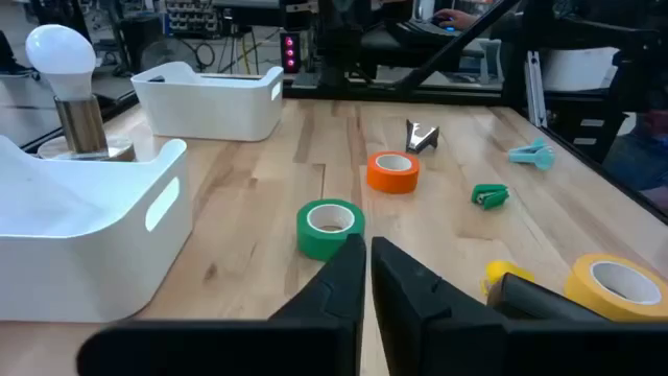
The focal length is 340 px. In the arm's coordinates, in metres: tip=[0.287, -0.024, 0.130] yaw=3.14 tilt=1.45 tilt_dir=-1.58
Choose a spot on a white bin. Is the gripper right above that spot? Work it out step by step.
White bin: at (96, 215)
Going straight down, the gripper lands: below the image
Error right in the image ≈ -0.234 m
Error up in the image ≈ 0.187 m
Image right, in the arm's axes = (cos(yaw), sin(yaw)) = (cos(3.14), sin(3.14)) = (-1.000, 0.002)
Image up, in the arm's axes = (-sin(yaw), cos(yaw)) = (-0.002, -1.000)
Move = error right · image right + error up · image up = -0.234 · (-1.000, 0.002) + 0.187 · (-0.002, -1.000) = (0.234, -0.187) m
Target = tip + move = (0.287, -0.024) + (0.234, -0.187) = (0.521, -0.211) m
Distance to move = √(0.234² + (-0.187)²) = 0.300 m
Lined up (within 0.02 m)? 0.300 ≥ 0.02, so no
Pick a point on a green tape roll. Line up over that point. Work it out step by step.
Green tape roll: at (330, 218)
Going straight down, the gripper lands: below the image
Error right in the image ≈ -0.010 m
Error up in the image ≈ 0.185 m
Image right, in the arm's axes = (cos(yaw), sin(yaw)) = (cos(3.14), sin(3.14)) = (-1.000, 0.002)
Image up, in the arm's axes = (-sin(yaw), cos(yaw)) = (-0.002, -1.000)
Move = error right · image right + error up · image up = -0.010 · (-1.000, 0.002) + 0.185 · (-0.002, -1.000) = (0.010, -0.185) m
Target = tip + move = (0.287, -0.024) + (0.010, -0.185) = (0.297, -0.209) m
Distance to move = √(0.010² + (-0.185)²) = 0.185 m
Lined up already (within 0.02 m)? 0.185 ≥ 0.02, so no
